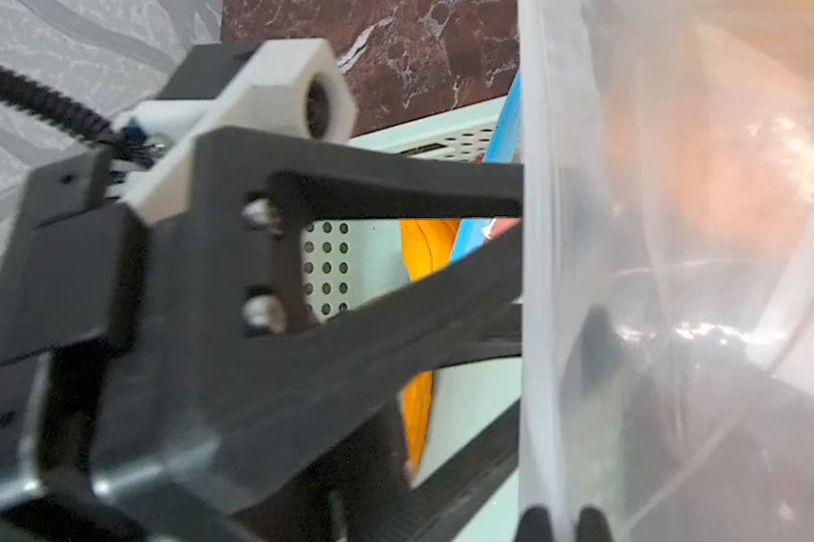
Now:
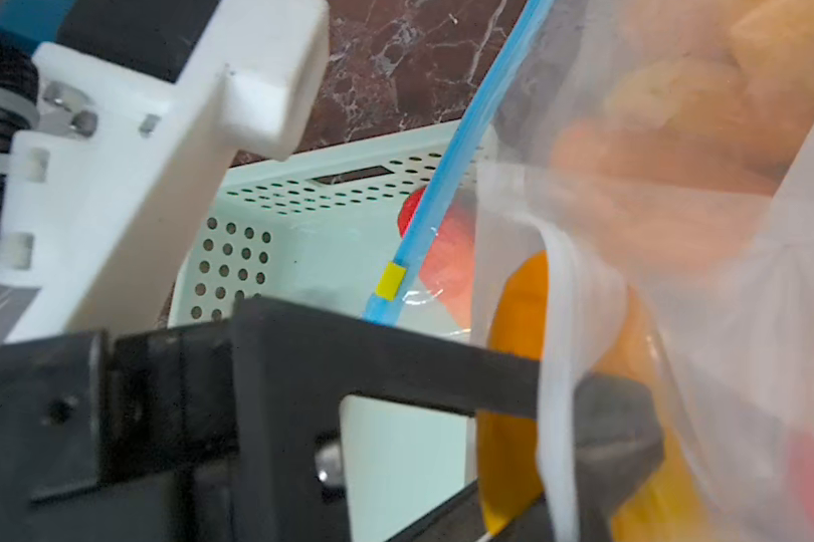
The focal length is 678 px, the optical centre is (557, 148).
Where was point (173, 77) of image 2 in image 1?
moved
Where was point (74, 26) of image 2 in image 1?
moved
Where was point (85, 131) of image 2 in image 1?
moved
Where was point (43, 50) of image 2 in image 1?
moved
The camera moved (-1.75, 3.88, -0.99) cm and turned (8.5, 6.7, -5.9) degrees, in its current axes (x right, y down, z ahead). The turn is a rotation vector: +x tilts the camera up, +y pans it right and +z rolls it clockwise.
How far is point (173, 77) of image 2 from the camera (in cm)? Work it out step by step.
Same point in image 1: it moved, so can't triangulate
Depth ≈ 13.0 cm
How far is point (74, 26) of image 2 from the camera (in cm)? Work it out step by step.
Same point in image 1: it moved, so can't triangulate
Depth ≈ 13.0 cm
